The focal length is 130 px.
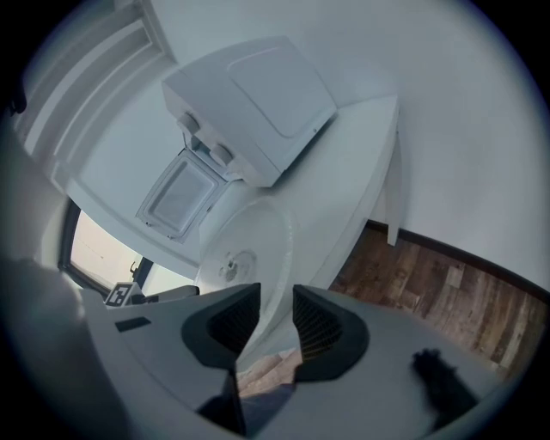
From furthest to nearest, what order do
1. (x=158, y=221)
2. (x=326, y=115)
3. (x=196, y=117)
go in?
(x=158, y=221)
(x=326, y=115)
(x=196, y=117)

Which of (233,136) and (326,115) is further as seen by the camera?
(326,115)

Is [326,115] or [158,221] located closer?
[326,115]

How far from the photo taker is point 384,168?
0.15 metres

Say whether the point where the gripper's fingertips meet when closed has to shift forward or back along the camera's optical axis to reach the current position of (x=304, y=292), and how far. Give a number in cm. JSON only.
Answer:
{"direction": "back", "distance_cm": 2.1}

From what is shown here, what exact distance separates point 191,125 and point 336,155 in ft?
0.74

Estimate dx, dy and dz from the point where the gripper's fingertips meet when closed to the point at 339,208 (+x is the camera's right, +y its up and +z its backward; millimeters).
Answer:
(72, 65, -18)

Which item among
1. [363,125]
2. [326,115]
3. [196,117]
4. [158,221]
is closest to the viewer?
[196,117]

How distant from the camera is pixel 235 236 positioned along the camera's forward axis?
0.23 meters

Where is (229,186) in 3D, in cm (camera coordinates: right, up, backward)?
(-20.8, 14.8, -53.9)

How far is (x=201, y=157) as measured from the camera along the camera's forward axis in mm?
461

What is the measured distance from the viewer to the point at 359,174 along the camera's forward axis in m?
0.13

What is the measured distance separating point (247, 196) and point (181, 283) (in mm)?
923

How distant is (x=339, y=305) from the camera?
0.206 feet

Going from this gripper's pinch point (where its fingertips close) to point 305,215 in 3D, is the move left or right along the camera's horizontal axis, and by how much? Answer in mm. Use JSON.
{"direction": "right", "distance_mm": 41}

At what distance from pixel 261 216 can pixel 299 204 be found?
0.232 ft

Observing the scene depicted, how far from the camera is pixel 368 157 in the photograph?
0.13 meters

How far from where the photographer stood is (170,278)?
71.6cm

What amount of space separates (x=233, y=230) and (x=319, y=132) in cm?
29.2

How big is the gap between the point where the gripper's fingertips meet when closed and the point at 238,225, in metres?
0.16

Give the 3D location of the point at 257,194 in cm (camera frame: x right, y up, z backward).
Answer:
(-4.1, 5.5, -27.7)

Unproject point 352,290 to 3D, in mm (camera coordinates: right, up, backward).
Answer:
(442, -412, -631)

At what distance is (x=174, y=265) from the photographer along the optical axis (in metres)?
0.68

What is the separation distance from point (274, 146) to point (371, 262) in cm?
81.9

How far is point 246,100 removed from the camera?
152 mm

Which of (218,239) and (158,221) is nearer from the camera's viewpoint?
(218,239)

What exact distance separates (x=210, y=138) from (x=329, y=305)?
251 millimetres
